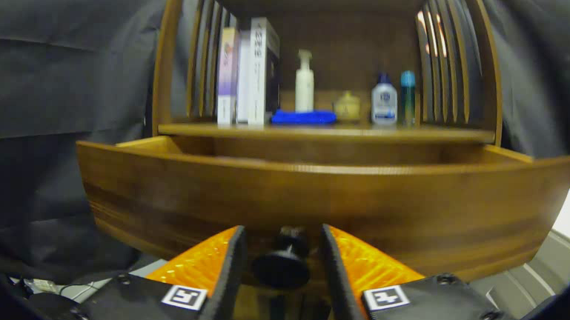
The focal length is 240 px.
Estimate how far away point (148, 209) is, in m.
0.20
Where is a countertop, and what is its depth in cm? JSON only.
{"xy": [402, 132], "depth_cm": 31.3}
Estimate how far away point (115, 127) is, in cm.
78.3
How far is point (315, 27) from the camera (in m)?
0.65
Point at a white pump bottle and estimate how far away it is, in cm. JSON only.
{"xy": [304, 83], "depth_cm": 56.1}
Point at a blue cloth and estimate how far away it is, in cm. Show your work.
Location: (303, 118)
Edge pixels: (271, 118), (336, 118)
Apparent size = 336 − 271 = 65 px
Actual size ≈ 13.7 cm
Distance from the camera = focal length × actual size ÷ apparent size = 240 × 13.7 ÷ 65 = 50.6 cm
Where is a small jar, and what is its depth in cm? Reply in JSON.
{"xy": [348, 107], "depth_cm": 55.6}
